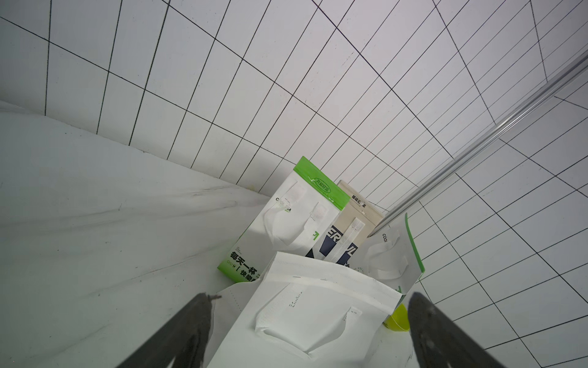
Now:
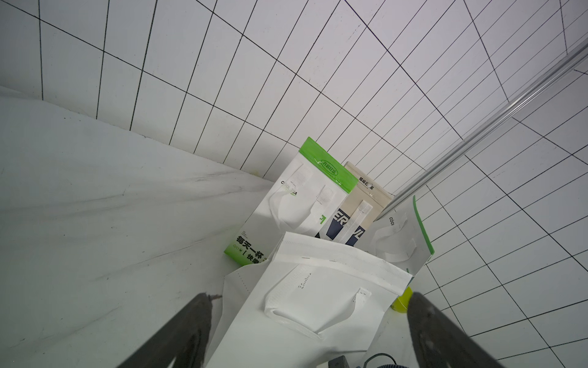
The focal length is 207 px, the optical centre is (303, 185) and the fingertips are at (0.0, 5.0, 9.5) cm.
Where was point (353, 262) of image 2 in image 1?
[344, 281]
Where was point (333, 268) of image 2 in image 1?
[323, 287]
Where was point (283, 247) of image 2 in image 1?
[274, 266]
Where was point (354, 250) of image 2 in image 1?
[345, 269]
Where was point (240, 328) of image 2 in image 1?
[231, 346]
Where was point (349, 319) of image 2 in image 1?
[340, 338]
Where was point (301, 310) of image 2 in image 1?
[291, 329]
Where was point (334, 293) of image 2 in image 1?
[325, 312]
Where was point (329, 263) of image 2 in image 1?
[320, 282]
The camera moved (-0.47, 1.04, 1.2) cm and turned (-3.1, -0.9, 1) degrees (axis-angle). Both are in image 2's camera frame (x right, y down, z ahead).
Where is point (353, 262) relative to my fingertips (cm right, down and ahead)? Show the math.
In image 1: (344, 281)
Lens distortion: small
Corrected for the turn = (344, 281) rotated by (3.1, 0.9, -1) degrees = (348, 267)
Disparity in x = 348 - 353 = -5 px, too small to triangulate
Estimated depth ≈ 27.5 cm
Right of the camera ≈ 6.6 cm
Down from the camera ≈ 9.7 cm
Offset = (right, down, depth) - fingertips = (6.6, 9.7, 27.5) - (0.0, 5.0, 9.5) = (6.6, 4.7, 18.0) cm
Between the fingers? no
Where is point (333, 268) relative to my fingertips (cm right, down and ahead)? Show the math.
In image 1: (323, 287)
Lens distortion: small
Corrected for the turn = (323, 287) rotated by (3.1, 0.9, -1) degrees = (327, 273)
Disparity in x = 327 - 333 = -6 px, too small to triangulate
Estimated depth ≈ 26.9 cm
Right of the camera ≈ 3.8 cm
Down from the camera ≈ 10.2 cm
Offset = (right, down, depth) - fingertips = (3.8, 10.2, 26.9) - (0.0, 5.0, 9.5) = (3.8, 5.2, 17.4) cm
Between the fingers? no
